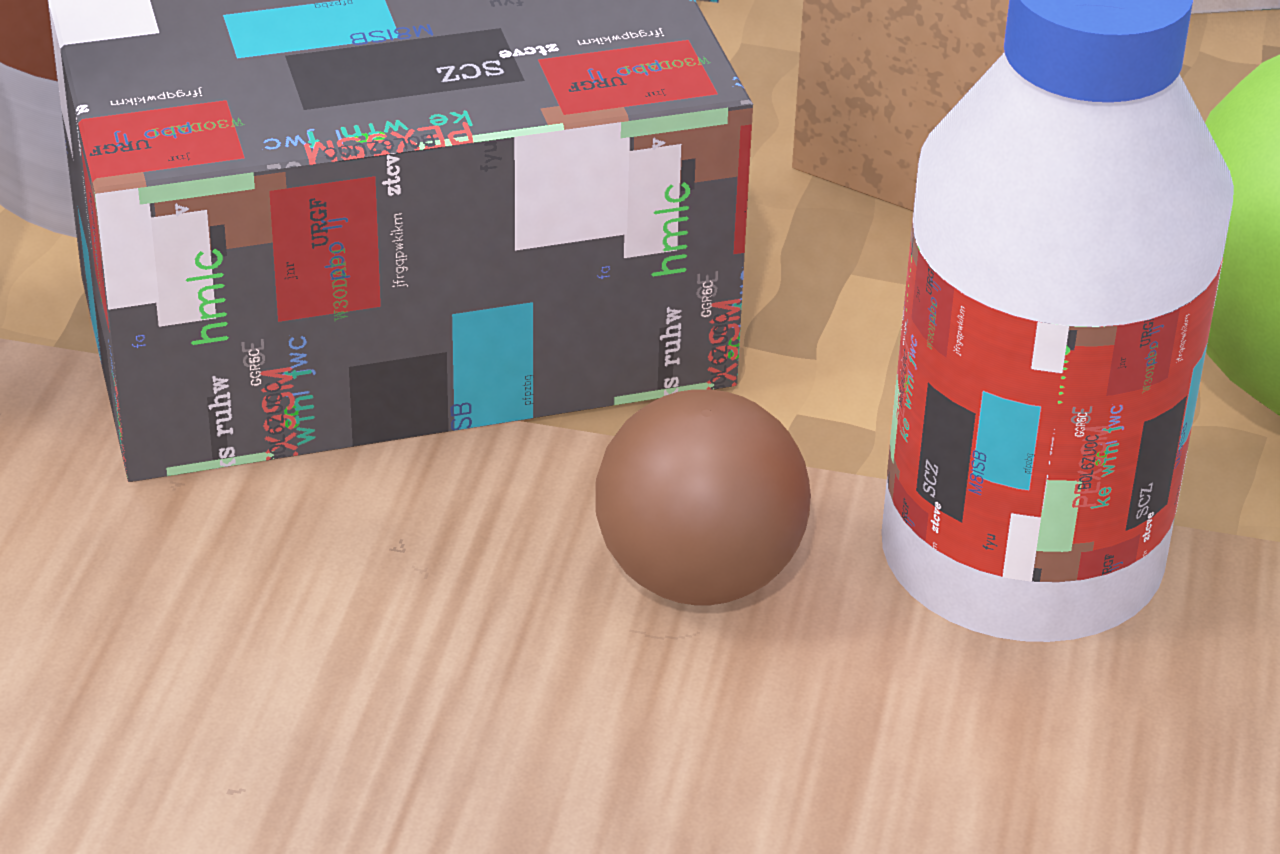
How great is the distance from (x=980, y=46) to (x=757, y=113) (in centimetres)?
7.8

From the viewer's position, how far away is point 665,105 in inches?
21.92

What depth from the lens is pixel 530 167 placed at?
0.55 meters

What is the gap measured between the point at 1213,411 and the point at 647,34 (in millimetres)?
140

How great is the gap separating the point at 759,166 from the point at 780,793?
0.639 ft

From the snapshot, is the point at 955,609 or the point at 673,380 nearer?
the point at 955,609

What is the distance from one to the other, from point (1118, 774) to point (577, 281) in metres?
0.14

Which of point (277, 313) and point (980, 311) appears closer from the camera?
point (980, 311)

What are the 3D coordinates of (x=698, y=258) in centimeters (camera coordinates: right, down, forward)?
(1.1, -3.3, 57.9)

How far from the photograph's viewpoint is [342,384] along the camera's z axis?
1.884ft

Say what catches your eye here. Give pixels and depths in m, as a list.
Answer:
- ball (702, 497): 0.526 m
- box (397, 215): 0.553 m

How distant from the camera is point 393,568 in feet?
1.83

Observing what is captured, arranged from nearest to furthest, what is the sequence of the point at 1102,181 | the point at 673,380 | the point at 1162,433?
the point at 1102,181 → the point at 1162,433 → the point at 673,380

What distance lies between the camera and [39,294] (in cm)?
62.4

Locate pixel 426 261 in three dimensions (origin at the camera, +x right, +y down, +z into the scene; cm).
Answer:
(-4.1, -3.1, 56.1)

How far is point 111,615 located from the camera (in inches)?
21.54

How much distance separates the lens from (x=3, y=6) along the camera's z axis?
609 mm

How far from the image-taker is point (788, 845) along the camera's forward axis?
1.663ft
